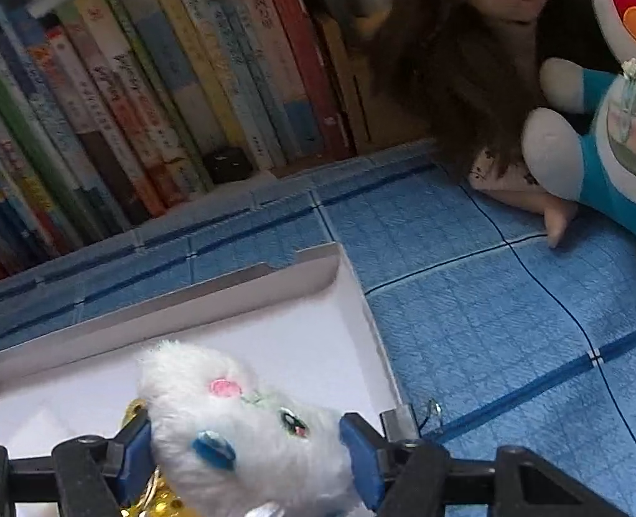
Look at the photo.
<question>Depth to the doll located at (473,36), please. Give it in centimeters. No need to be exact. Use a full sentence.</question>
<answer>The doll located at (473,36) lies at roughly 29 cm from the camera.</answer>
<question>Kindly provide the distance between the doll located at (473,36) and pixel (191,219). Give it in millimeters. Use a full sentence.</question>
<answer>Measured in 3D, the distance from the doll located at (473,36) to pixel (191,219) is 279 mm.</answer>
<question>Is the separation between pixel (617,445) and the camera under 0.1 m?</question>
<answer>No.</answer>
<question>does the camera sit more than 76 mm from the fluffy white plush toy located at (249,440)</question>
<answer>Yes.</answer>
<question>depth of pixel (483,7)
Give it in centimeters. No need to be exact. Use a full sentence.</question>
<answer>Looking through the camera, pixel (483,7) is about 27 cm away.</answer>
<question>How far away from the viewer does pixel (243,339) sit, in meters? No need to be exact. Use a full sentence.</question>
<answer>Pixel (243,339) lies at roughly 0.28 m from the camera.</answer>
